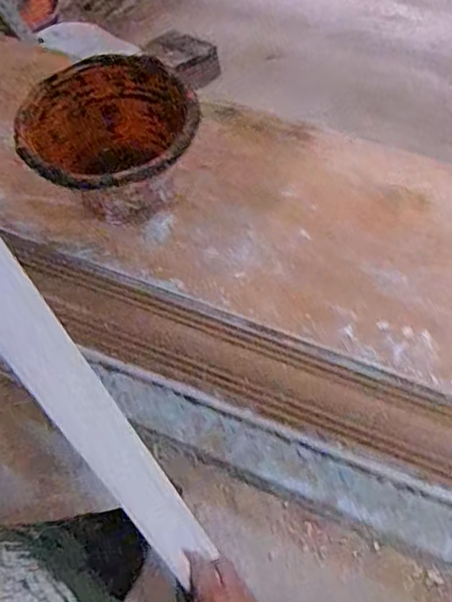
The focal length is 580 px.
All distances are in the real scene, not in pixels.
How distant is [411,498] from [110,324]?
1.455ft

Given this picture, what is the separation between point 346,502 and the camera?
0.717 meters

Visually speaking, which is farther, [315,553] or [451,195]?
[315,553]

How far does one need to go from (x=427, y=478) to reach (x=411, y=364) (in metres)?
0.171

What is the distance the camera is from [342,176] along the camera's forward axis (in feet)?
3.159

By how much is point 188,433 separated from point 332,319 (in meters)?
0.263

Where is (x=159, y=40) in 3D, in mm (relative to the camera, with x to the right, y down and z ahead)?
(-256, -1006, 2261)

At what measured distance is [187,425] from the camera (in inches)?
30.41

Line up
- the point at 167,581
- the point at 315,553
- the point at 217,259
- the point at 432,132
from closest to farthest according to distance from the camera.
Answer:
the point at 167,581
the point at 217,259
the point at 315,553
the point at 432,132

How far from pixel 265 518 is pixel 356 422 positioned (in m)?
0.826

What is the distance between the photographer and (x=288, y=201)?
94.4 cm

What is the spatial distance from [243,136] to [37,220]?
38.1cm

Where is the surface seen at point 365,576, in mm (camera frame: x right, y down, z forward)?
(344, 677, 1417)

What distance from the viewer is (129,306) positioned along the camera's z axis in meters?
0.809

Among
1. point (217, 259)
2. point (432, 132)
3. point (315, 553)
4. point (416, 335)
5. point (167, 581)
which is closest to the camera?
point (167, 581)

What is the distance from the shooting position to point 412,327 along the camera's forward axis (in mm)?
828

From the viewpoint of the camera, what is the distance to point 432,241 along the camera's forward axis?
0.890 m

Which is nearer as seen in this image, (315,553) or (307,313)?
(307,313)

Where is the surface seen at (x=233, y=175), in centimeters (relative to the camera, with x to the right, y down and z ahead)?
(1.3, -21.3, 99.0)

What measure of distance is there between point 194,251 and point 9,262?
479mm

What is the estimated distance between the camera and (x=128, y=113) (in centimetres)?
92.4

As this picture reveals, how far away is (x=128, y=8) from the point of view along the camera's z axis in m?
2.469

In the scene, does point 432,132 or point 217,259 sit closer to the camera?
point 217,259
